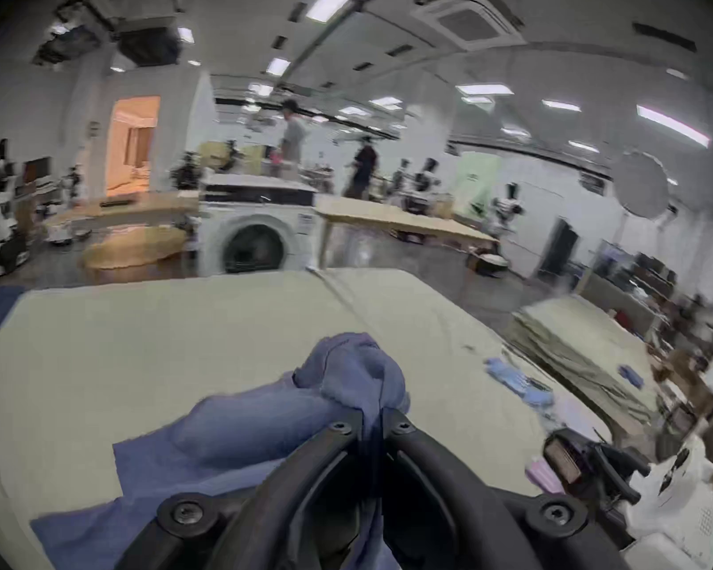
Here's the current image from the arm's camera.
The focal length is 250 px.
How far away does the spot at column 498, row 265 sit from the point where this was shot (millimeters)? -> 3428 millimeters
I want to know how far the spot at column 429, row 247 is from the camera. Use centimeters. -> 440.8 centimeters
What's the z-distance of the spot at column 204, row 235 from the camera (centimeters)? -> 105.7 centimeters
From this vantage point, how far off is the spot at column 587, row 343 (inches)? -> 45.0 inches
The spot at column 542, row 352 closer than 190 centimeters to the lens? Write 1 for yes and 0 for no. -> 1
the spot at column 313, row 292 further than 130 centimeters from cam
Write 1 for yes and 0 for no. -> 0
